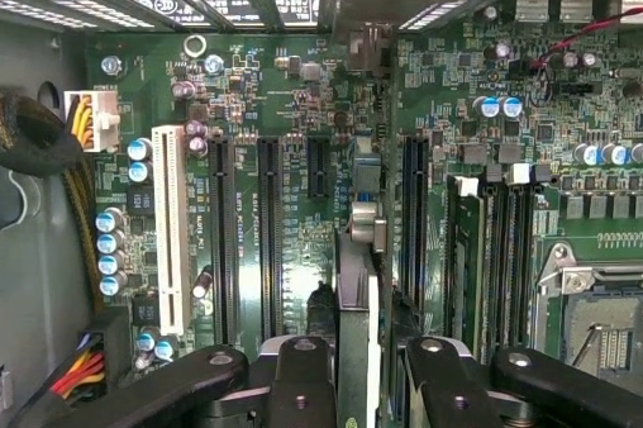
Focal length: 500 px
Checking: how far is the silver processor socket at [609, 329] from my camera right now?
Looks like 22.6 centimetres.
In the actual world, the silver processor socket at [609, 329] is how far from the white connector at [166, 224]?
Somewhere around 20.3 centimetres.
